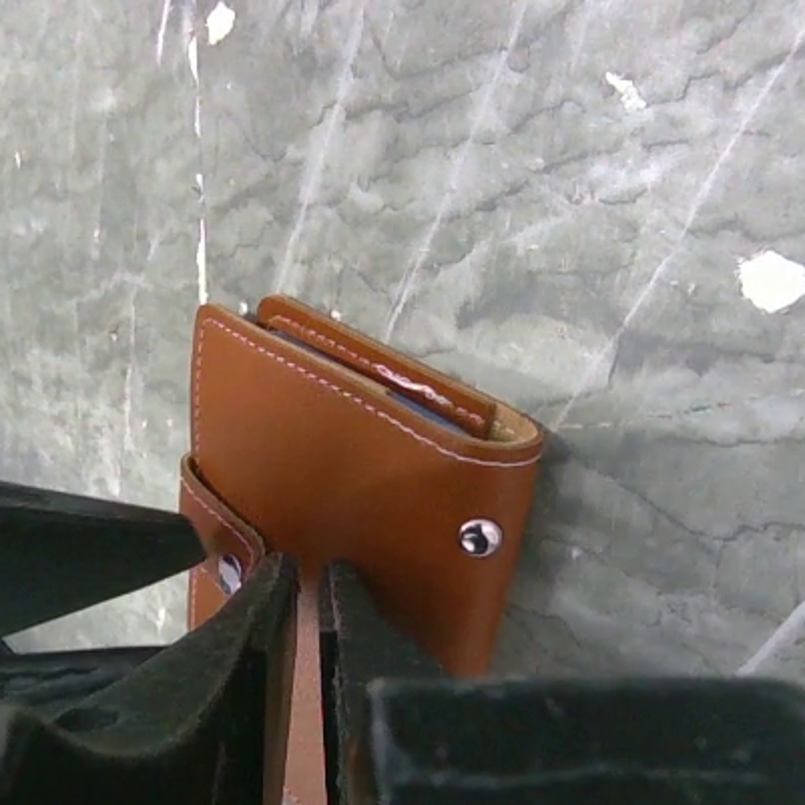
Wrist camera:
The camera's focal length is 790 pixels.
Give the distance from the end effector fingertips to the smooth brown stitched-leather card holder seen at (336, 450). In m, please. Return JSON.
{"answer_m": 0.025}
